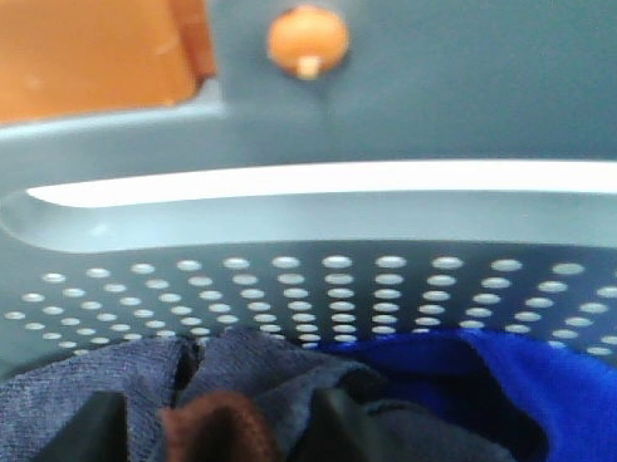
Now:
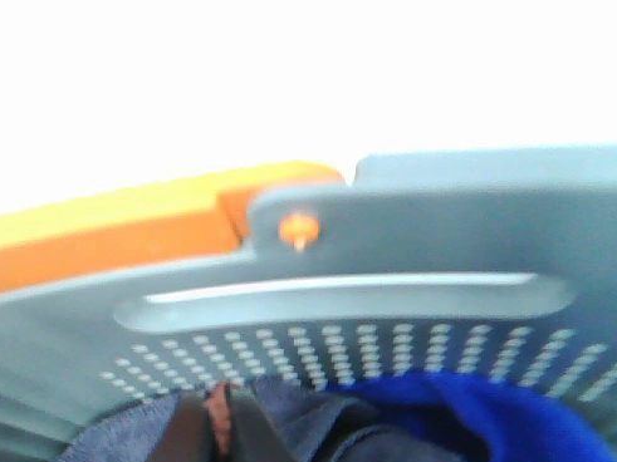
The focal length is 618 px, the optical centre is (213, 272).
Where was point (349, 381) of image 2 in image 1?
[350, 338]
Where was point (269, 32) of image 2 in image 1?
out of view
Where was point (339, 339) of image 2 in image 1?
[346, 278]
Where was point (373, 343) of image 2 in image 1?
[396, 286]
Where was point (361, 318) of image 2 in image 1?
[388, 243]
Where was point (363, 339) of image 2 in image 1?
[383, 279]
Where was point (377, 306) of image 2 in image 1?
[418, 226]
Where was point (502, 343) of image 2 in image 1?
[590, 292]
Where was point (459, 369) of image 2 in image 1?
[509, 329]
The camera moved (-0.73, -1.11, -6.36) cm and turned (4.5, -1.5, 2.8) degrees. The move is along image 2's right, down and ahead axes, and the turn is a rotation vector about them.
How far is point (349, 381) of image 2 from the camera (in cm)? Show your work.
Same point in image 1: (350, 338)
Lens distortion: small
With the camera's turn undone = (350, 338) rotated by (-4.5, 1.5, -2.8) degrees = (373, 381)
Shift in x = 373 - 349 = 24 px
Pixels from centre = 373 - 213 = 160 px
Depth = (focal length * move right - pixels from centre * move ahead) / shift = (618 * (-0.73) - 160 * (-6.36)) / 24 = (-451.14 - (-1017.6)) / 24 = 566.46 / 24 = 23.6 cm
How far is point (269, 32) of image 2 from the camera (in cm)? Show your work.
Same point in image 1: out of view, so can't triangulate
Depth ≈ 38.0 cm
